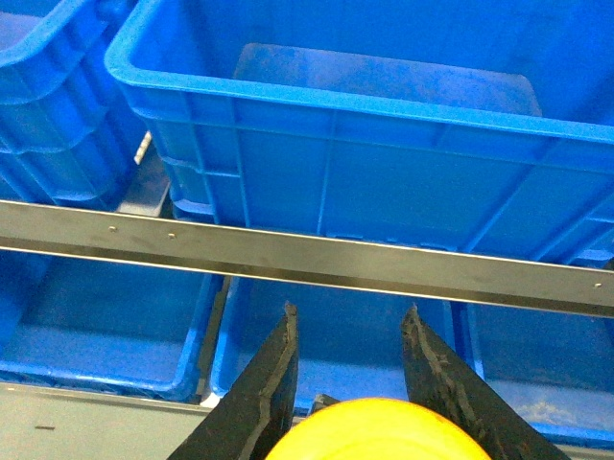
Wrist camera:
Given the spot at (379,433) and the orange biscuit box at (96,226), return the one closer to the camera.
Not in view

depth from camera for the spot at (377,213)
(Unit: inches) Number only.
12.2

Tell me the distance from the viewpoint to the spot at (165,359). (Unit: inches) Number only.
30.5

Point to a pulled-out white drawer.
Pulled-out white drawer not visible

Find a metal rail. Give the pixel, then the depth in inches.
(288,258), 14.4in

